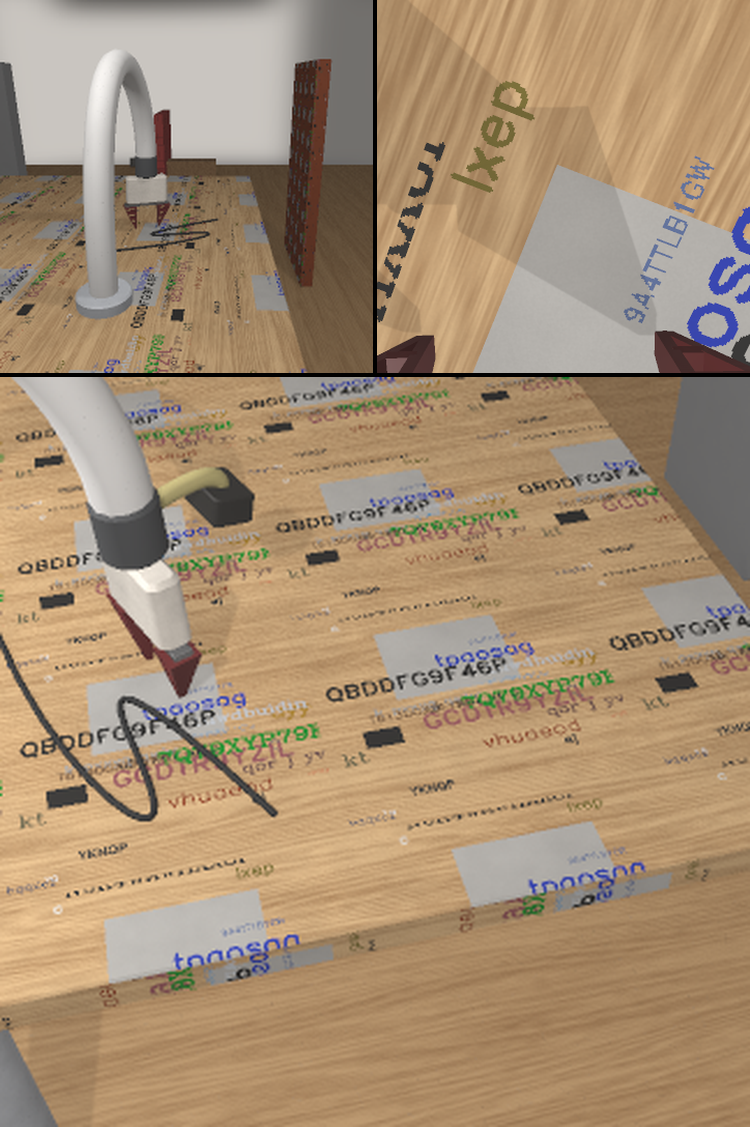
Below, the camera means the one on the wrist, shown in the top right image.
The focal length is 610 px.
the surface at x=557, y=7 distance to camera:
13.0 cm
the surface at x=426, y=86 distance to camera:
13.3 cm
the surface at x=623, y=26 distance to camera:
13.1 cm
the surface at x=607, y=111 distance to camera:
13.5 cm
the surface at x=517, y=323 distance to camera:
14.6 cm
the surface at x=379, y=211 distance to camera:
13.9 cm
